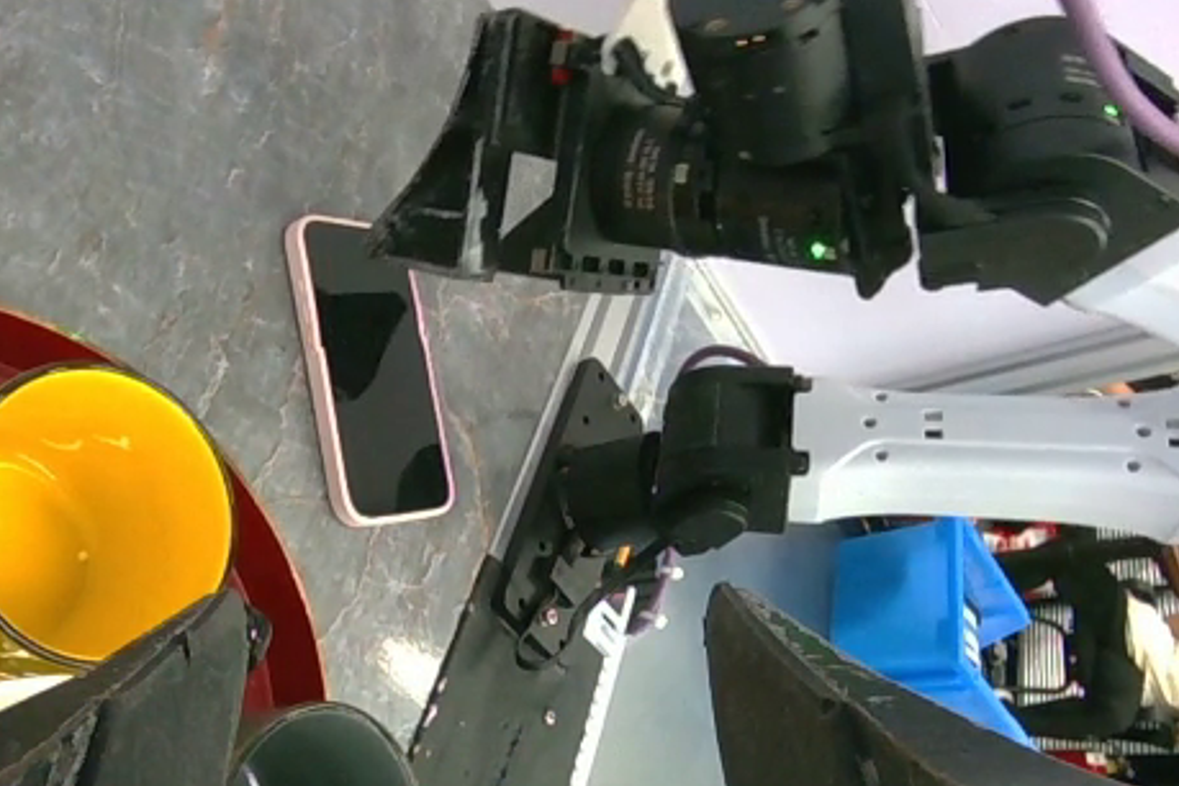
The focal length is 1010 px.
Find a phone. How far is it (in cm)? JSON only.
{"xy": [376, 399], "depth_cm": 49.3}
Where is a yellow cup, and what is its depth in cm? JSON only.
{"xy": [55, 520], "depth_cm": 35.1}
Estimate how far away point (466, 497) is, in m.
0.544
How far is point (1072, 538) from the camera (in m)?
3.699
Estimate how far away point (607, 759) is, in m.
0.593
